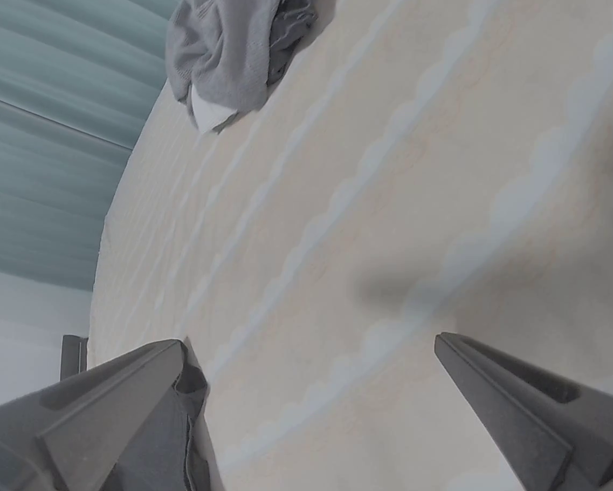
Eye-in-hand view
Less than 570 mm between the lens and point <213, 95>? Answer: yes
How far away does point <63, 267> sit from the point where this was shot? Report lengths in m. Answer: Estimated at 1.909 m.
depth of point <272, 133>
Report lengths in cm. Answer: Roughly 23.9 cm.
